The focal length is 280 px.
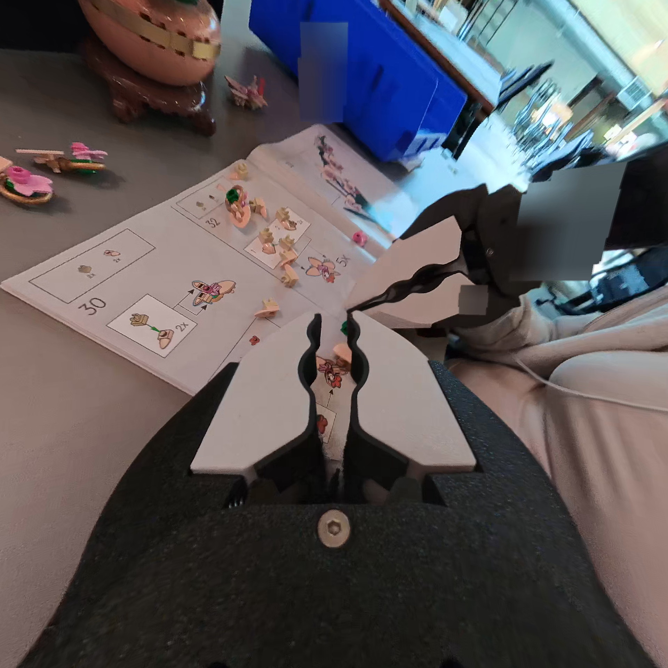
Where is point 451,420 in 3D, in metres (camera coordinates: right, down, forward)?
(0.031, 0.023, 0.073)

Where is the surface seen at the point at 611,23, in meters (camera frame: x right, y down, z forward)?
(3.833, -4.289, 3.867)

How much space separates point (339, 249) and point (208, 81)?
0.226 meters

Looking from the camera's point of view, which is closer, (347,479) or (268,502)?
(268,502)

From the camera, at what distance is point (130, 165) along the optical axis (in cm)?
18.4

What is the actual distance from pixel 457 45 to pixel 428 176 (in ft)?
7.527

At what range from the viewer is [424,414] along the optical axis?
7.5 centimetres

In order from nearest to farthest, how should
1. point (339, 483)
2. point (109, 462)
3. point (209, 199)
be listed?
point (109, 462)
point (339, 483)
point (209, 199)

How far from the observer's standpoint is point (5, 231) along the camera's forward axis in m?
0.129

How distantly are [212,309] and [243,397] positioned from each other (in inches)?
3.79

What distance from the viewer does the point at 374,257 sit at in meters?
0.275

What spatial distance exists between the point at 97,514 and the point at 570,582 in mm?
136

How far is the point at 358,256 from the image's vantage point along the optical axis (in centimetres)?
26.1

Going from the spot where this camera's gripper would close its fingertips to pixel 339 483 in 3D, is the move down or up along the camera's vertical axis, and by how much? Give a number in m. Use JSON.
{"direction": "down", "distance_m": 0.088}

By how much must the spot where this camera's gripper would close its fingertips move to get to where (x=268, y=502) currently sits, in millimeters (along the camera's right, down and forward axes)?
(-13, 43, -87)

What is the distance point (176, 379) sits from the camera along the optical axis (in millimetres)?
133

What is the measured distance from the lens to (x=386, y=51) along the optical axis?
32.2 cm

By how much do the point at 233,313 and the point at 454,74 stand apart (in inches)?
73.30

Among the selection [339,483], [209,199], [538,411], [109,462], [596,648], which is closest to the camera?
[596,648]

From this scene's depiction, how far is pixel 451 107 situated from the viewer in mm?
475

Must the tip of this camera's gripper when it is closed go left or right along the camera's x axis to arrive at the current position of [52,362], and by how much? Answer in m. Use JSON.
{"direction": "left", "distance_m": 0.115}

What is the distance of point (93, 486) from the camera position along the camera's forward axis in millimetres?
102

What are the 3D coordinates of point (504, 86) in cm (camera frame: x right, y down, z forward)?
(161.5, -235.1, 265.8)

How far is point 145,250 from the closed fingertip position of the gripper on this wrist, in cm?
11.5

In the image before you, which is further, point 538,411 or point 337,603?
point 538,411

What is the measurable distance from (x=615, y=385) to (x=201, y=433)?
0.310 m

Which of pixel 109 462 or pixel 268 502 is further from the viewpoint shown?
pixel 109 462
